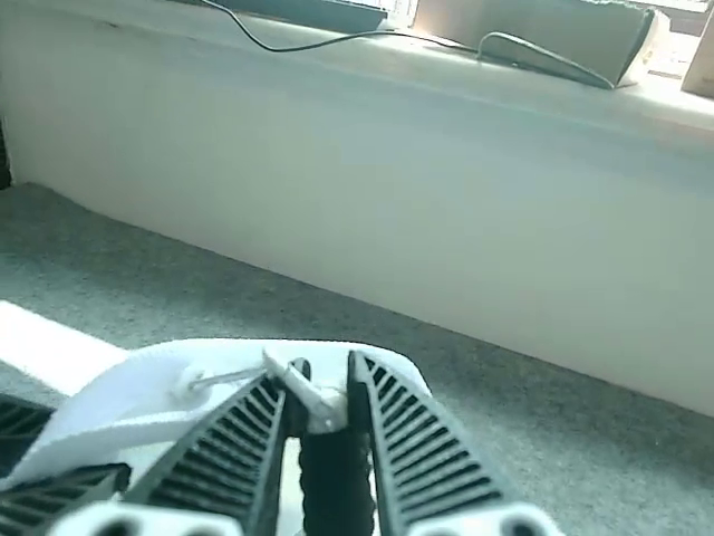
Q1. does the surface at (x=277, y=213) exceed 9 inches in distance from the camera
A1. yes

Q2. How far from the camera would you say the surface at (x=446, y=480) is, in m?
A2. 0.087 metres

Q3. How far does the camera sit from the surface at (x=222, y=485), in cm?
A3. 8.5 centimetres

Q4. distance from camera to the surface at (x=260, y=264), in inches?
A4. 22.5 inches

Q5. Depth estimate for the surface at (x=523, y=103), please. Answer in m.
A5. 0.399 metres

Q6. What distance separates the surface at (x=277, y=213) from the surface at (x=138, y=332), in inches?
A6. 7.0 inches

